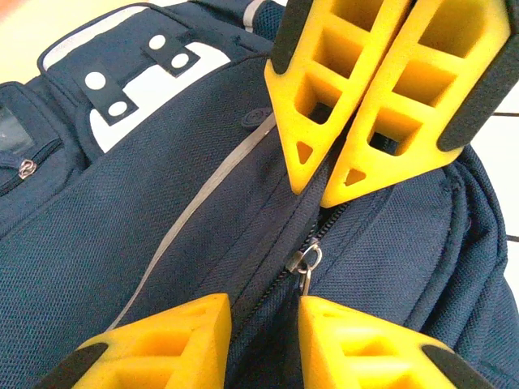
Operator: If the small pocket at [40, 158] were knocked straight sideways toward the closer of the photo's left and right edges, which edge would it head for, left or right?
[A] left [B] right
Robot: [A]
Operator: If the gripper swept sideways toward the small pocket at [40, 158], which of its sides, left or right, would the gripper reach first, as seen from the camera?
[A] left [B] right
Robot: [B]
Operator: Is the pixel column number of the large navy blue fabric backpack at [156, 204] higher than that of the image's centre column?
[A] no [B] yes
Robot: [A]
